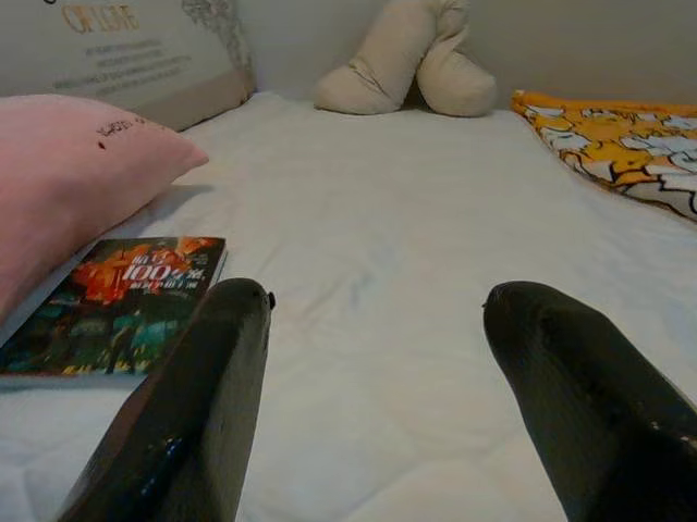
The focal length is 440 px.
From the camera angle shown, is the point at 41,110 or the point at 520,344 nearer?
the point at 520,344

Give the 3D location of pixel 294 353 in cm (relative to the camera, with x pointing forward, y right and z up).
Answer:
(36.2, -4.5, -7.9)

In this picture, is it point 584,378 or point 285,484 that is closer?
point 584,378

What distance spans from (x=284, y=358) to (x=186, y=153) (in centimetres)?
36.2

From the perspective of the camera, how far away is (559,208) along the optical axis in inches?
24.52

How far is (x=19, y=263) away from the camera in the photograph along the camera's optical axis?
0.36m

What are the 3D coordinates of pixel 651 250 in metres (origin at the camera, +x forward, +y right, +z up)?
(0.517, 0.355, 0.009)

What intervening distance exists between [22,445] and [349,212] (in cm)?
41.9

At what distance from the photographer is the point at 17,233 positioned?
36.1 cm

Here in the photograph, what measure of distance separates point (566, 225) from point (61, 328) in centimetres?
57.1

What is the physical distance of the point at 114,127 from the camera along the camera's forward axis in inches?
19.54

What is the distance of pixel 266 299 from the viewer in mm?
98

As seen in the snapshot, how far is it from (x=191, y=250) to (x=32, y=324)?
0.500 ft

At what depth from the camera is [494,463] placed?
0.932ft

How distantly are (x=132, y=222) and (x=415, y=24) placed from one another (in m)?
0.86

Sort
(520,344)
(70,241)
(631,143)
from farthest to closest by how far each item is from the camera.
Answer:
(631,143) → (70,241) → (520,344)

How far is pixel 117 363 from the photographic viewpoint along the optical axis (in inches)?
13.18

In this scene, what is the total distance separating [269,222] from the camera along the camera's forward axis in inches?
22.41

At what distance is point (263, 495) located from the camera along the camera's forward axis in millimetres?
273

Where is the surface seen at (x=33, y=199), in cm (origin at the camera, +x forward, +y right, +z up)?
(37.7, -27.0, 5.0)

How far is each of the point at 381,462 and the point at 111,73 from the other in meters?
0.79

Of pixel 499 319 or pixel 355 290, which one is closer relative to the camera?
pixel 499 319

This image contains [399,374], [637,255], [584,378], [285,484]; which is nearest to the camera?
[584,378]
